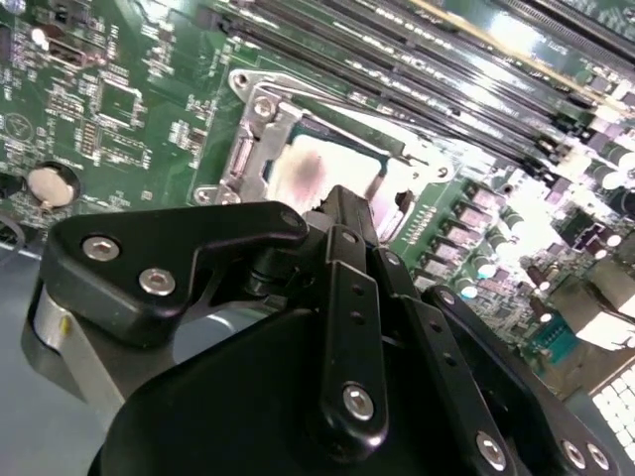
depth from camera for point [116, 161]
I need it in millimeters. No need to be exact. Format: JSON Answer: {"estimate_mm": 179}
depth from camera for point [629, 347]
I need it in millimeters. No need to be exact. Format: JSON Answer: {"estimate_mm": 186}
depth from camera for point [403, 409]
I need it in millimeters. No need to be exact. Format: JSON Answer: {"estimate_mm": 77}
depth from camera for point [470, 43]
I need it in millimeters. No need to be exact. Format: JSON Answer: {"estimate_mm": 147}
